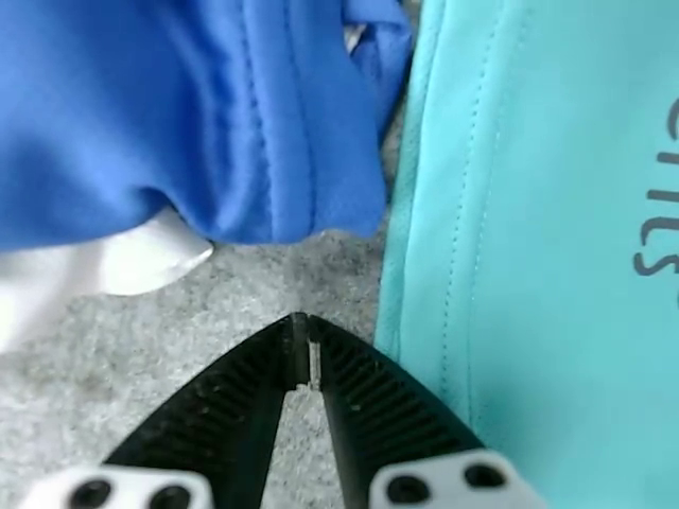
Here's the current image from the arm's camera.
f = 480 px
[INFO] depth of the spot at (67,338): 13 cm
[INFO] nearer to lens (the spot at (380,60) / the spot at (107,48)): The spot at (107,48)
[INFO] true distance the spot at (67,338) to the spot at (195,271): 4 cm
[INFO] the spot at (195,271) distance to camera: 12 cm
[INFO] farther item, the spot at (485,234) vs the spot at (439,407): The spot at (485,234)
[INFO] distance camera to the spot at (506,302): 12 cm
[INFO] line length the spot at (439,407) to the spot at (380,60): 7 cm
